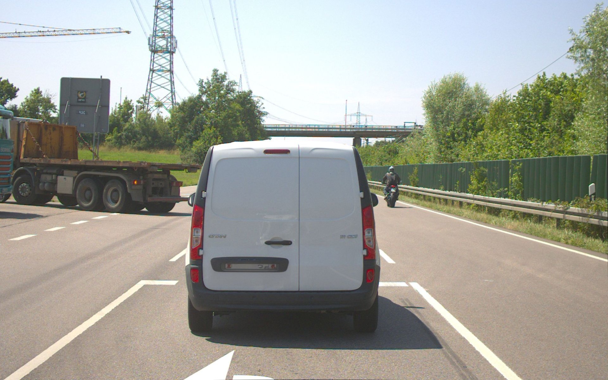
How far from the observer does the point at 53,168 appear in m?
38.8

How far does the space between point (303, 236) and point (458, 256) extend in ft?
33.3

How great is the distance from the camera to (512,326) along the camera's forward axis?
10565 millimetres

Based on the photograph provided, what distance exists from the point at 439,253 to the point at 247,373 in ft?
39.1

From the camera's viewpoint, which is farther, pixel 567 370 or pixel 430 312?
pixel 430 312

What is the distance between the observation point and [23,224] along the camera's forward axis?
27.0 meters

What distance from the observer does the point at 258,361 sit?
8.62m

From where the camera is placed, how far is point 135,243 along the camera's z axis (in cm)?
2139

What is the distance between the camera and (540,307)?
12230mm

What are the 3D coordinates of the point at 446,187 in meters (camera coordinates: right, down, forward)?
(6.73, 0.08, 50.36)

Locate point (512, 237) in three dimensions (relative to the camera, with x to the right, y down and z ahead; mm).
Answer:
(4832, 1170, 24941)

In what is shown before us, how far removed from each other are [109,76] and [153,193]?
651 inches

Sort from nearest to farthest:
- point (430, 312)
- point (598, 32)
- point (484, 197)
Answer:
1. point (430, 312)
2. point (598, 32)
3. point (484, 197)

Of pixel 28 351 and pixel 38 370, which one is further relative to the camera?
pixel 28 351

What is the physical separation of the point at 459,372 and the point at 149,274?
7908mm

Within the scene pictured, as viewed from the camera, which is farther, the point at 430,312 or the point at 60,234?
the point at 60,234

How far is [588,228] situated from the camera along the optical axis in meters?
25.0

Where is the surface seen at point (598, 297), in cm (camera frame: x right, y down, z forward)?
(361, 135, 1324)

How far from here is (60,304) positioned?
12.0 m

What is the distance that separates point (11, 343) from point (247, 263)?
83.1 inches

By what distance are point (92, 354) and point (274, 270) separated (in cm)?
166

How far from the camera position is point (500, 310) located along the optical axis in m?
11.7

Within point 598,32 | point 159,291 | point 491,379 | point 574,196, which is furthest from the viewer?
point 598,32
